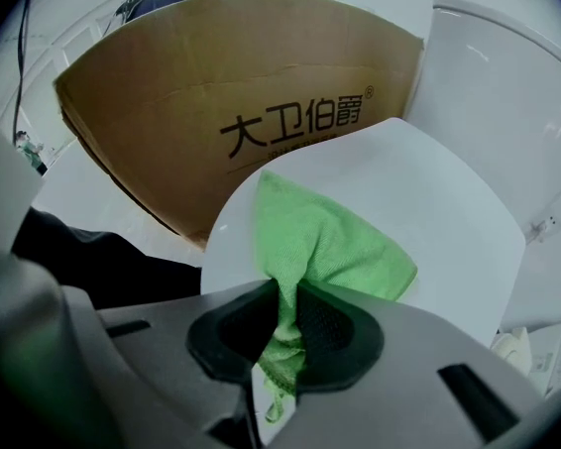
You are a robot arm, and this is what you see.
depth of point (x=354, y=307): 2.6 in
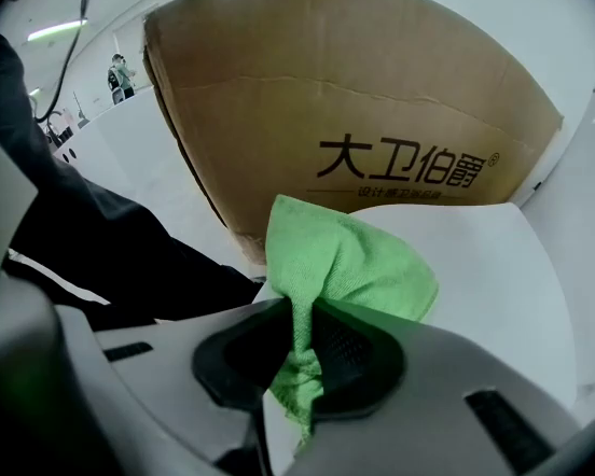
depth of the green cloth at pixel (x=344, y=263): 4.5 in
